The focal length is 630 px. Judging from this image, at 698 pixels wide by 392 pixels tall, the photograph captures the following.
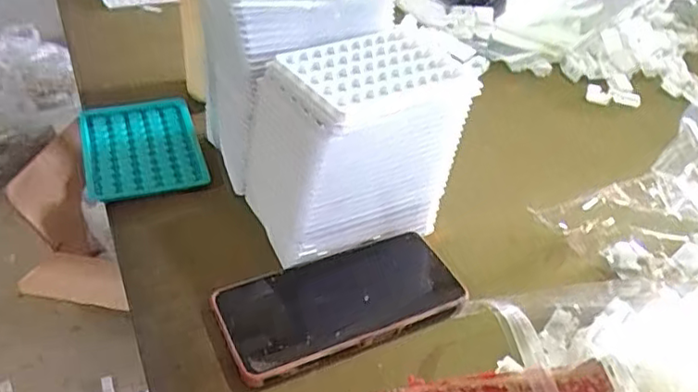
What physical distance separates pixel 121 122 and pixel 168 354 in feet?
0.846

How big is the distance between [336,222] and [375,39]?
0.144 m

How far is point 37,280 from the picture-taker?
106.1 cm

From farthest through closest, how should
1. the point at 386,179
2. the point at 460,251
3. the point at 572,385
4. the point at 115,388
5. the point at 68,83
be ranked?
the point at 68,83 → the point at 115,388 → the point at 460,251 → the point at 386,179 → the point at 572,385

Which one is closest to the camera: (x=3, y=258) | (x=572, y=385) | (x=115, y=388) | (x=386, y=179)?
(x=572, y=385)

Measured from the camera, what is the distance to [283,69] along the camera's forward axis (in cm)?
42.4

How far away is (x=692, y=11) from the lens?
34.04 inches

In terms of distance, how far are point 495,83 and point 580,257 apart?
274 millimetres

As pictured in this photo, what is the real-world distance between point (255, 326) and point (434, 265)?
136 millimetres

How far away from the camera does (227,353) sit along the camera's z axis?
1.324 feet

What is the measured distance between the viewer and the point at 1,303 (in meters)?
1.213

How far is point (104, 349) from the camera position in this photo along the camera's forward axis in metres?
1.180

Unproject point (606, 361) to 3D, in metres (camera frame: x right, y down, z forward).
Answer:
(0.142, 0.092, 0.346)

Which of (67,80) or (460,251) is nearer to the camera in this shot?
(460,251)

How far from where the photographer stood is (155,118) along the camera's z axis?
57.5cm

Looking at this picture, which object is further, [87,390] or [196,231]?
[87,390]

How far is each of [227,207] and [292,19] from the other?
0.509 ft

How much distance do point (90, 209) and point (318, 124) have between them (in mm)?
884

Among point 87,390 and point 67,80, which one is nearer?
point 87,390

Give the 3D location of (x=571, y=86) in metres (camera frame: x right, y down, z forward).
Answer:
(0.252, -0.124, 0.708)

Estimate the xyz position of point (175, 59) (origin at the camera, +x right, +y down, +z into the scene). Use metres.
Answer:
(-0.208, -0.164, 0.752)

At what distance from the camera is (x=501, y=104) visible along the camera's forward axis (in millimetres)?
659

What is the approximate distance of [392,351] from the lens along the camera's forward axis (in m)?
0.411
